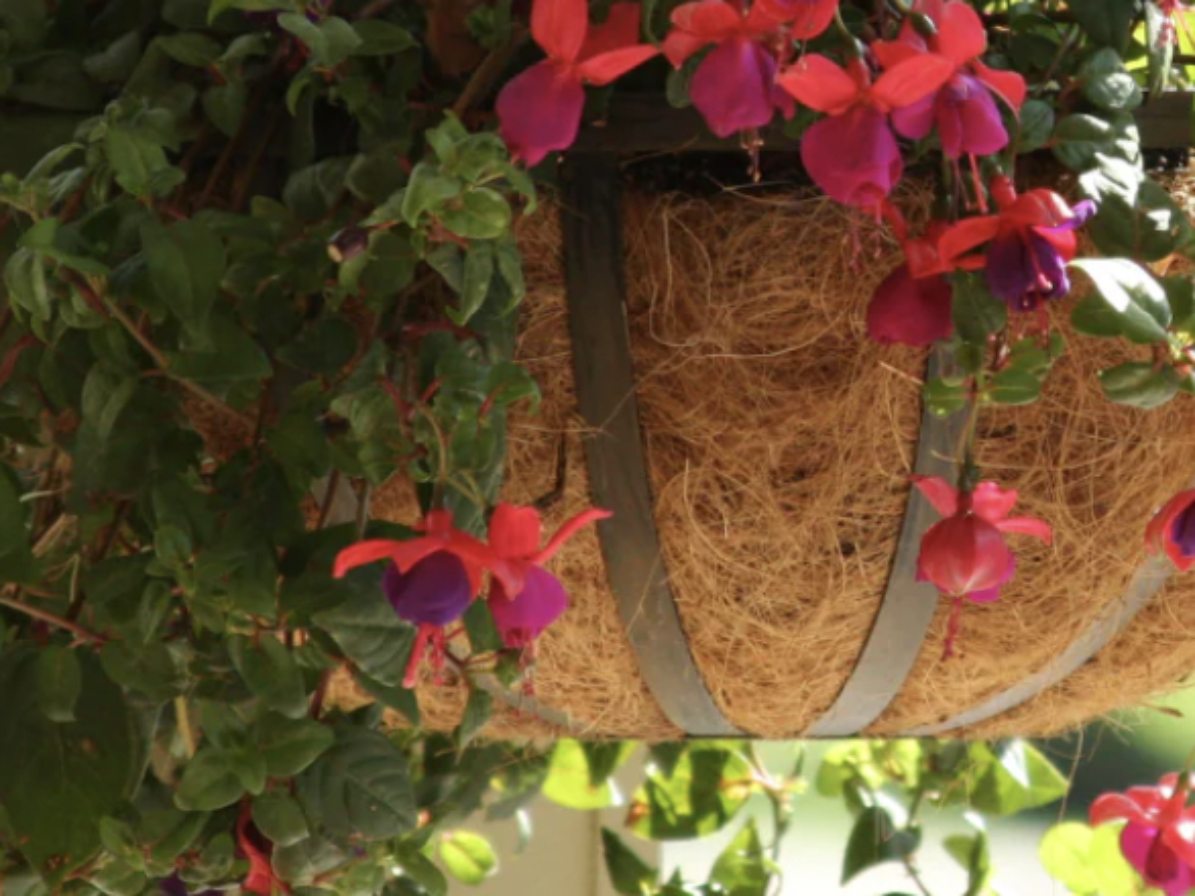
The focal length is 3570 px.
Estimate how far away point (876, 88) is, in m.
0.936
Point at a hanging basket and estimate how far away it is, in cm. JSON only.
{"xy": [829, 469], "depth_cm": 104.4}
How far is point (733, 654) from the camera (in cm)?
108.4
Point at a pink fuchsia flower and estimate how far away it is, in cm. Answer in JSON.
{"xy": [566, 68], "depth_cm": 95.1}
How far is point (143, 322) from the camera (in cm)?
97.4
